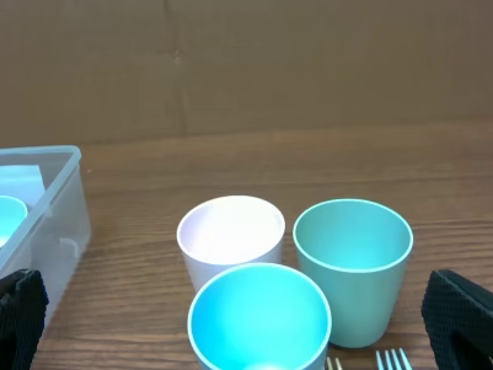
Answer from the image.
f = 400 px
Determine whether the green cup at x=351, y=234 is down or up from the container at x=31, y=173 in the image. down
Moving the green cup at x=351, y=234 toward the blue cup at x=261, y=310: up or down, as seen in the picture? down
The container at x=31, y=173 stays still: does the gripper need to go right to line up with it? No
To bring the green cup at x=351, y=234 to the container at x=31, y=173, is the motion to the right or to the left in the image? left
